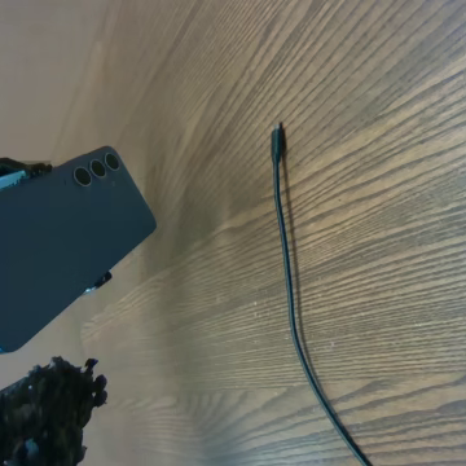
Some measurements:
Projected onto the approach axis, the distance from the fingertips to the phone comes to 12.9cm.
